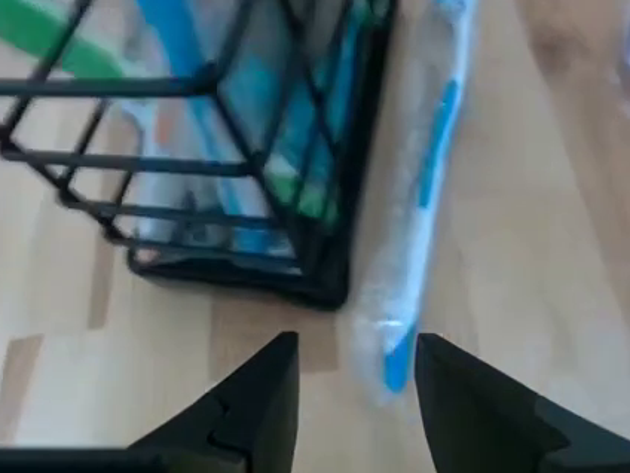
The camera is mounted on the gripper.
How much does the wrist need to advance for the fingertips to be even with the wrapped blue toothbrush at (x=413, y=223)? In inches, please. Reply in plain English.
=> The approach-axis offset between the TCP and the wrapped blue toothbrush at (x=413, y=223) is 2.7 inches.
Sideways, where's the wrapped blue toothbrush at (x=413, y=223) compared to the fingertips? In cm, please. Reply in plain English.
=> The lateral shift required before the jaws line up with the wrapped blue toothbrush at (x=413, y=223) is 2.5 centimetres right.
